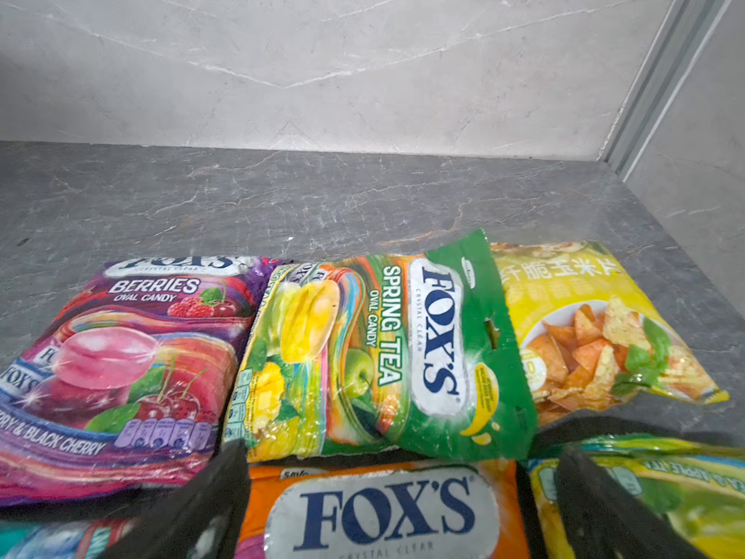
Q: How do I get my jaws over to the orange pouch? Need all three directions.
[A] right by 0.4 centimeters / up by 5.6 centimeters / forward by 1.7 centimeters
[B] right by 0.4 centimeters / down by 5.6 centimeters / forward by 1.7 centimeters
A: [B] right by 0.4 centimeters / down by 5.6 centimeters / forward by 1.7 centimeters
